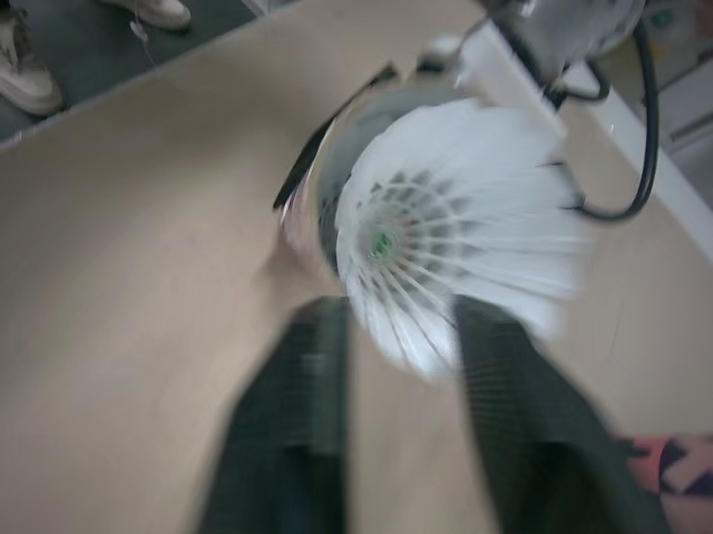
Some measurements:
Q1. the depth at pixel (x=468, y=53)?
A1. Close to 14 cm.

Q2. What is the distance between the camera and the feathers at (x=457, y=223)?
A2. It's 15 cm away.

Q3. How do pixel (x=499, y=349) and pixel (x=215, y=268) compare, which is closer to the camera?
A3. Pixel (x=499, y=349), it seems.

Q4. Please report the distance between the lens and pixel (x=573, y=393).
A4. The depth is 7 cm.

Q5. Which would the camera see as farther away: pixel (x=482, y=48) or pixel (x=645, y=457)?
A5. Pixel (x=645, y=457) is deeper.

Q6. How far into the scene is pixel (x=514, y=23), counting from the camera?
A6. I'd say 22 cm.

